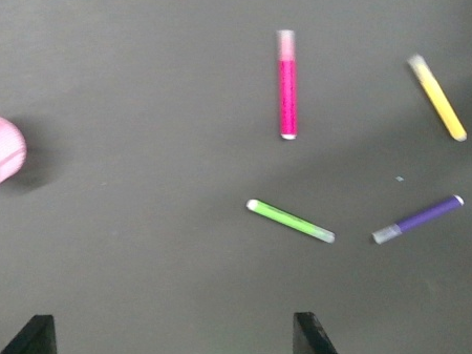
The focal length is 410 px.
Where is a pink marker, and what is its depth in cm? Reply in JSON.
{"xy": [285, 37], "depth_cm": 49.2}
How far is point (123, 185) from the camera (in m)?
0.537
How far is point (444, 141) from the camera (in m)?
0.555
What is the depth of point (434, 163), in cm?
56.4
